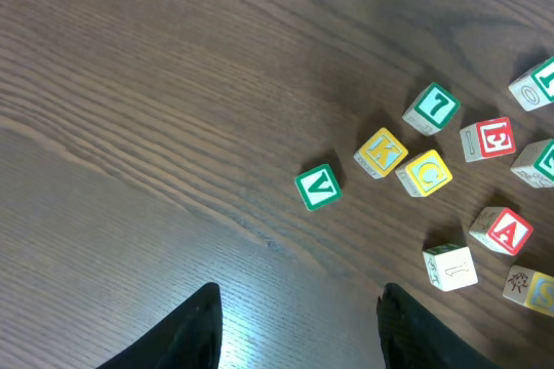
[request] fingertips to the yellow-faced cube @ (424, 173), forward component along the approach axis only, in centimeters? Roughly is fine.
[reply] Around 18 cm to go.
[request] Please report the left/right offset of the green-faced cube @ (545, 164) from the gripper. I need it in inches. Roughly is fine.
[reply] That's 8 in to the right.
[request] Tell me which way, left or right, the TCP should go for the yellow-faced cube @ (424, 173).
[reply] I'd say right.
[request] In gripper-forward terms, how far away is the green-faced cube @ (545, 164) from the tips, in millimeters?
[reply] Still 181 mm.
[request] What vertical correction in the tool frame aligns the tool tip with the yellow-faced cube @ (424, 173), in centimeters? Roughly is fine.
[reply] Move 4 cm down.
